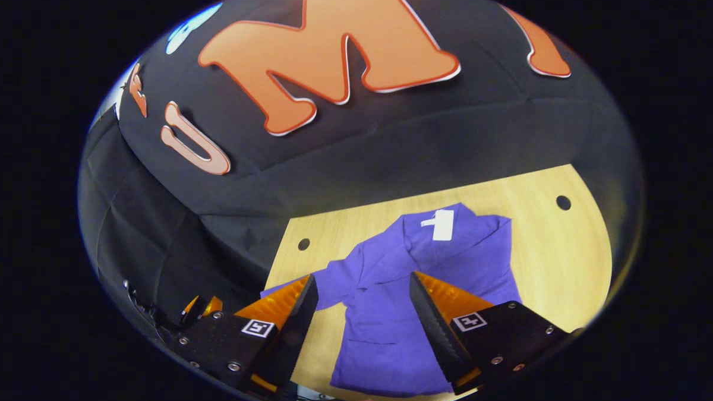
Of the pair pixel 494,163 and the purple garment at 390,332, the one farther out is pixel 494,163.
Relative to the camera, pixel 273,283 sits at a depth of 59.3 cm.
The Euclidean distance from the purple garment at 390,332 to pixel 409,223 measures 33.0 cm.
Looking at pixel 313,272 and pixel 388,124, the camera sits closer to pixel 388,124.
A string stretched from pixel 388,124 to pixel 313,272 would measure 49.0 cm.
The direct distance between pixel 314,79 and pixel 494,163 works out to 47.1 cm.
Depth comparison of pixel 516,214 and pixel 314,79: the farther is pixel 516,214.
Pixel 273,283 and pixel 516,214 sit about 81.7 cm from each other.
